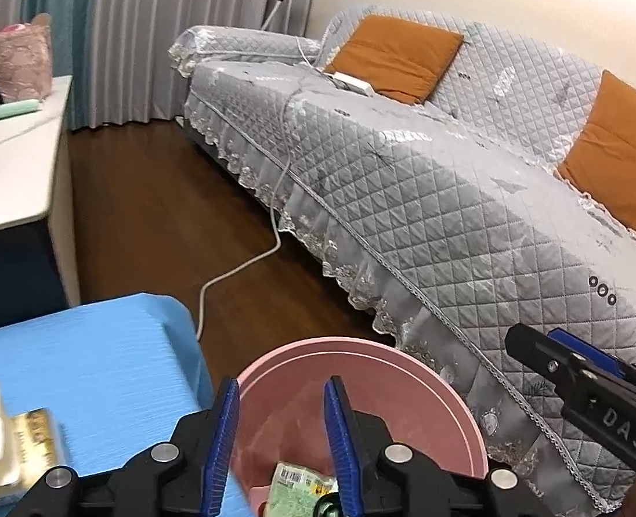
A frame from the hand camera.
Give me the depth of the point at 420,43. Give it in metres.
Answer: 1.146
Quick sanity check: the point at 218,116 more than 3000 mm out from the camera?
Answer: no
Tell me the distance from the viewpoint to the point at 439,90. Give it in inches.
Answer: 46.9
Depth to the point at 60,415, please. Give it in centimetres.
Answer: 18.3
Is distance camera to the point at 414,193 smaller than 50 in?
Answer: yes
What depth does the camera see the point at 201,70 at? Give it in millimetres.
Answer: 1260
